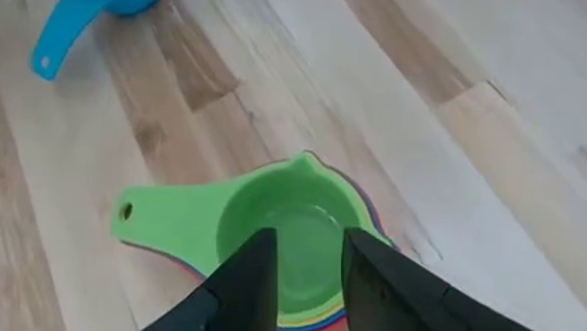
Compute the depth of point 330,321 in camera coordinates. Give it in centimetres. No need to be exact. I'd say 20 centimetres.
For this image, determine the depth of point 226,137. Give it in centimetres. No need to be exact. The camera is 31 centimetres from point 226,137.
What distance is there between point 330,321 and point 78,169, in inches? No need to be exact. Around 8 inches.
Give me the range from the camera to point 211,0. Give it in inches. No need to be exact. 14 inches.
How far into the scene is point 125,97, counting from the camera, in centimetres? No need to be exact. That's 33 centimetres.
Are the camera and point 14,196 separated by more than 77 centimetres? nope
